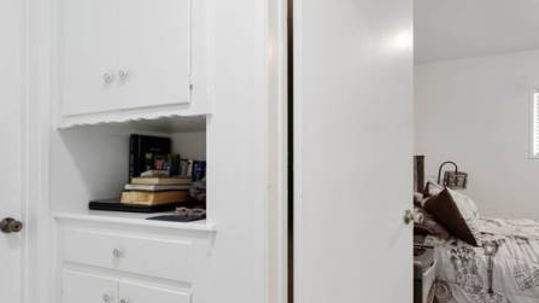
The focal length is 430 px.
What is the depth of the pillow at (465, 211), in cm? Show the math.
Opposite edges: (455, 189), (476, 229)
Real size ≈ 35.8 cm
Size in pixels = √((476 - 455)² + (229 - 189)²) = 45 px
Depth = focal length × real size / size in pixels = 430 × 35.8 / 45 = 342.1 cm
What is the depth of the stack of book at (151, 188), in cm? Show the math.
Opposite edges: (123, 187), (190, 191)
Real size ≈ 28.0 cm
Size in pixels = √((190 - 123)² + (191 - 187)²) = 67 px
Depth = focal length × real size / size in pixels = 430 × 28.0 / 67 = 179.7 cm
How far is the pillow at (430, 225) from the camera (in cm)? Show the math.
Opposite edges: (414, 209), (446, 238)
Real size ≈ 30.2 cm
Size in pixels = √((446 - 414)² + (238 - 209)²) = 43 px
Depth = focal length × real size / size in pixels = 430 × 30.2 / 43 = 302.0 cm
